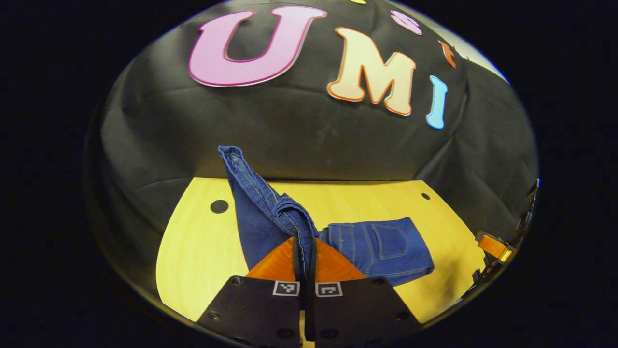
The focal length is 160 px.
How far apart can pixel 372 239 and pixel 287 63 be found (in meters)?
0.52

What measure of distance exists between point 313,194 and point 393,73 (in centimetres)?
51.2

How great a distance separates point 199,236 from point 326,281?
13.91 inches

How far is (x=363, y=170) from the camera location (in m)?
0.55

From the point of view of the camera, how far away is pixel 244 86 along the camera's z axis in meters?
0.28

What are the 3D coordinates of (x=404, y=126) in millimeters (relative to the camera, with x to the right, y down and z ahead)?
(349, -209, 461)

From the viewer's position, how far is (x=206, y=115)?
300 millimetres

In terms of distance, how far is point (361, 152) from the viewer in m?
0.49

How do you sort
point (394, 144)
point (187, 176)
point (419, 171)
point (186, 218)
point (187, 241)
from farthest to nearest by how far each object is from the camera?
1. point (419, 171)
2. point (394, 144)
3. point (187, 176)
4. point (186, 218)
5. point (187, 241)

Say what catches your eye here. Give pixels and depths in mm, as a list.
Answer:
- yellow wooden worktop [203, 252]: 245 mm

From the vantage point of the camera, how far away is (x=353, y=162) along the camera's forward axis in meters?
0.51

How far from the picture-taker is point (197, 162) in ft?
1.26

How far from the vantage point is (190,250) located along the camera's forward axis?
234 millimetres

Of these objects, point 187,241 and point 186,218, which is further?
point 186,218

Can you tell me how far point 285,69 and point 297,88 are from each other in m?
0.06

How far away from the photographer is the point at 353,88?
1.097 ft

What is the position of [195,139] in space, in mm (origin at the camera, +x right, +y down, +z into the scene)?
(-315, -118, 335)

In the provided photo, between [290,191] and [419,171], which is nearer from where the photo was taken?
[290,191]
